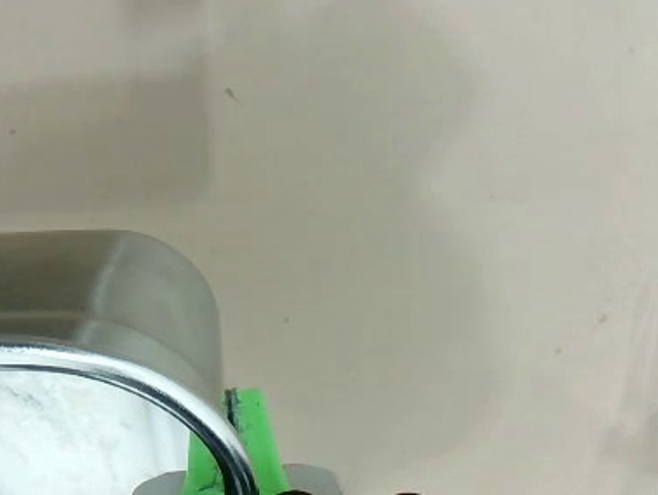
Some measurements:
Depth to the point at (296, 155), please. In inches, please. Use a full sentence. The z-distance from the camera to the point at (296, 155) is 9.7 inches.
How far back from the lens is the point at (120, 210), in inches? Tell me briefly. The depth of the point at (120, 210) is 9.7 inches.
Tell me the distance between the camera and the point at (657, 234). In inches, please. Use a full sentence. Measured from the camera, the point at (657, 234) is 10.7 inches away.
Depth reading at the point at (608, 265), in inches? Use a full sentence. The range from the camera to the point at (608, 265) is 10.8 inches.
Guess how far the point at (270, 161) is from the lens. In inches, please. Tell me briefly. The point at (270, 161) sits 9.7 inches from the camera.
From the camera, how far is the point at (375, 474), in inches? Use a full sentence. The distance between the lens and the point at (375, 474) is 12.0 inches.
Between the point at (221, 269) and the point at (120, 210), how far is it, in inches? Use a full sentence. Measured in 3D, the distance from the point at (120, 210) to the point at (221, 269) is 1.9 inches.
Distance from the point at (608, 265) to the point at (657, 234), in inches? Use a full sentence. The vector from the point at (657, 234) to the point at (608, 265) has a length of 1.2 inches.
